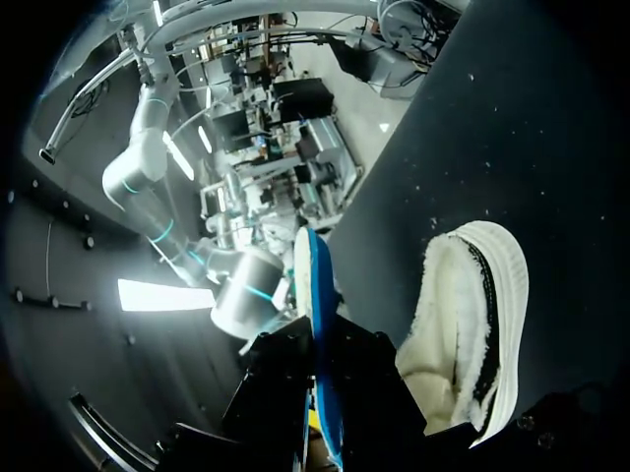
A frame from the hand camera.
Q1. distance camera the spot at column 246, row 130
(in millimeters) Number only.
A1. 1849

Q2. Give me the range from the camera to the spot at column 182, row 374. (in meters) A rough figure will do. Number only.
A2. 2.16

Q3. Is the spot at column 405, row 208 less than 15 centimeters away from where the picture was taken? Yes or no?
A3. No.

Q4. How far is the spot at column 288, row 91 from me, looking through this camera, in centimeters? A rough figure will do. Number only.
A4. 162

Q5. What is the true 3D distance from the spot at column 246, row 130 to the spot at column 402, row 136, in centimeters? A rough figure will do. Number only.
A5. 214

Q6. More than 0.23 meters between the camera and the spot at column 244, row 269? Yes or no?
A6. Yes.

